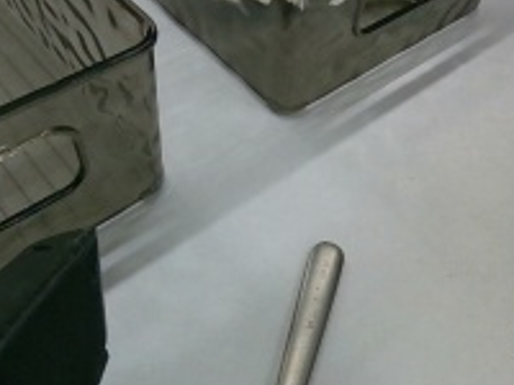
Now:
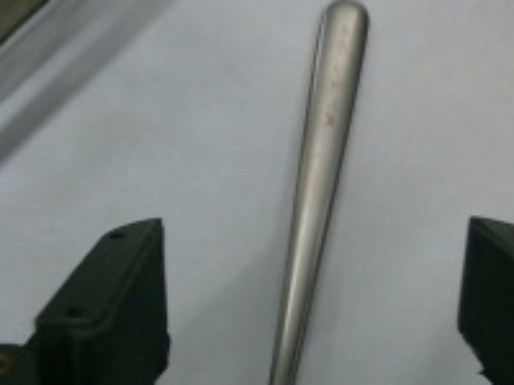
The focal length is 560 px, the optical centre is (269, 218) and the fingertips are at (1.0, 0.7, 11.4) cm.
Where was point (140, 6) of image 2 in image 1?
[182, 226]
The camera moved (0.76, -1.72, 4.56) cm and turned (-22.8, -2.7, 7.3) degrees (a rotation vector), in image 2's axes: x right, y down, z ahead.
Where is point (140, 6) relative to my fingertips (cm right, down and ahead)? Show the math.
In image 1: (182, 226)
Lens distortion: small
Corrected for the turn = (182, 226) rotated by (22.8, 2.7, -7.3) degrees = (191, 4)
Parallax in x = 191 - 140 = 51 px
Pixels from centre = 191 - 269 = -78 px
Depth = (focal length * move right - pixels from centre * move ahead) / parallax = (560 * 0.76 - (-78) * 4.56) / 51 = (425.6 - (-355.68)) / 51 = 781.28 / 51 = 15.3 cm
Right of the camera = (x - centre x) * depth / focal length = (140 - 269) * 15.3 / 560 = -3.5 cm
Down from the camera = (y - centre y) * depth / focal length = (6 - 218) * 15.3 / 560 = -5.8 cm
Offset = (right, down, depth) - fingertips = (-3.5, -5.8, 15.3) - (1.0, 0.7, 11.4) = (-4.5, -6.5, 3.9) cm
If I closed now, would that point be between the fingertips? no
